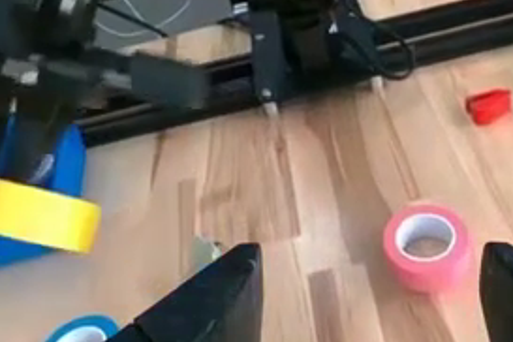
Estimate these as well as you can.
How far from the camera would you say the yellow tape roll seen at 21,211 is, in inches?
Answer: Close to 11.1 inches.
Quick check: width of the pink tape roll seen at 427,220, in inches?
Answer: The pink tape roll seen at 427,220: about 2.4 inches.
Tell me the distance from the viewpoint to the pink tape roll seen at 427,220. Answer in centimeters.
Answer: Close to 44.8 centimeters.
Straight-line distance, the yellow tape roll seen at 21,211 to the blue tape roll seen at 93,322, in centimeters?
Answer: Looks like 18.0 centimeters.
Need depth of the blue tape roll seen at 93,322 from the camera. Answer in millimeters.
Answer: Its depth is about 436 millimeters.
